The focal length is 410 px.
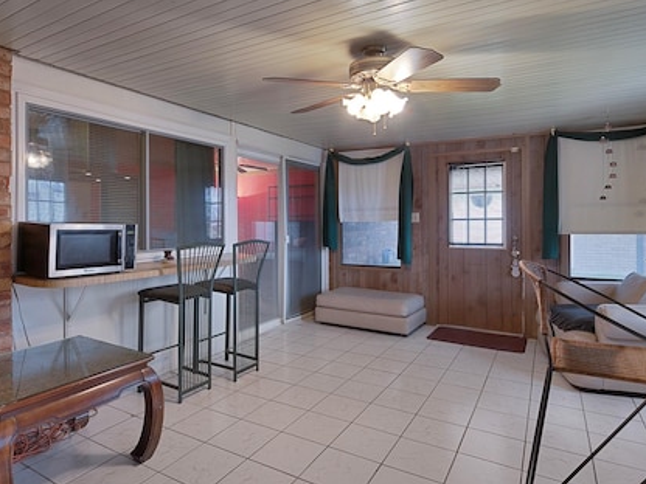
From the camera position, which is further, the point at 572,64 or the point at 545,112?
the point at 545,112

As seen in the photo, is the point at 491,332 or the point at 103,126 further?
the point at 491,332

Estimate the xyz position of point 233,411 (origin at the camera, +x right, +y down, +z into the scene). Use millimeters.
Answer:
(-618, 1159, 2838)

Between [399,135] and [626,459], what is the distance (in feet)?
11.7

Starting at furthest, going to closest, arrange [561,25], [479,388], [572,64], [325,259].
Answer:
1. [325,259]
2. [479,388]
3. [572,64]
4. [561,25]

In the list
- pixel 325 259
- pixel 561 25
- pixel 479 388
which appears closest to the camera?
pixel 561 25

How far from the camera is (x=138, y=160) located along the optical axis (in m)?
3.24

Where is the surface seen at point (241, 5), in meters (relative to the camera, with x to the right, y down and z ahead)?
(-0.39, -1.13, 1.86)

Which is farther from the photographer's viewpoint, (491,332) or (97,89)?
(491,332)

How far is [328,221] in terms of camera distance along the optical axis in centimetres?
566

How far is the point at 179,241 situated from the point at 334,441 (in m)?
2.15

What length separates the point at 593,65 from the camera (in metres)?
2.63

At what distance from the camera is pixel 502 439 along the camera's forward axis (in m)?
2.51

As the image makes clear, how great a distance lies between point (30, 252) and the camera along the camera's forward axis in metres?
2.36

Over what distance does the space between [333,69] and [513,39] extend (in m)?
1.08

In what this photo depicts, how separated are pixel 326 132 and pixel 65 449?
366 centimetres

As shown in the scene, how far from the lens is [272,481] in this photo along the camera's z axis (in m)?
2.11

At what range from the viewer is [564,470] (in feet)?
7.29

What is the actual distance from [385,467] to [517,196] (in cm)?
357

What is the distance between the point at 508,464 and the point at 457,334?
2553 mm

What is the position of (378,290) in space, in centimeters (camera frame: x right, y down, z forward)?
(73, 64, 548)

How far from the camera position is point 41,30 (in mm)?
2103

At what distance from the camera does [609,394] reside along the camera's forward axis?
3163 millimetres
